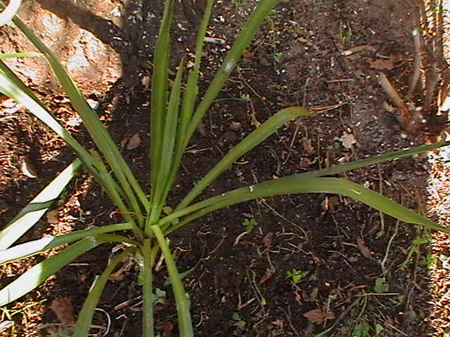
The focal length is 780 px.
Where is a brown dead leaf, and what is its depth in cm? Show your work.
Pixel: (318, 316)
Opposite edges: (303, 315), (334, 316)
Apparent size = √((334 − 303)² + (316 − 315)²) = 31 px
Physical size ≈ 5.5 cm
Distance from the camera = focal length × physical size ÷ apparent size = 780 × 5.5 ÷ 31 = 138.4 cm
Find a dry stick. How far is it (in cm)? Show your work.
Pixel: (416, 62)
Opposite edges: (408, 100), (418, 29)
Apparent size = √((418 − 408)² + (100 − 29)²) = 72 px
Physical size ≈ 14.1 cm
Distance from the camera = focal length × physical size ÷ apparent size = 780 × 14.1 ÷ 72 = 152.8 cm
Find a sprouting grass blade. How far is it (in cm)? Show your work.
Pixel: (91, 124)
Opposite edges: (17, 17), (142, 220)
Apparent size = √((142 − 17)² + (220 − 17)²) = 238 px
Physical size ≈ 36.5 cm
Distance from the camera = focal length × physical size ÷ apparent size = 780 × 36.5 ÷ 238 = 119.6 cm
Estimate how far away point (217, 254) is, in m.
1.395
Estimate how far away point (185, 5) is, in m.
1.569
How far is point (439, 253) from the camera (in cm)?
145.0
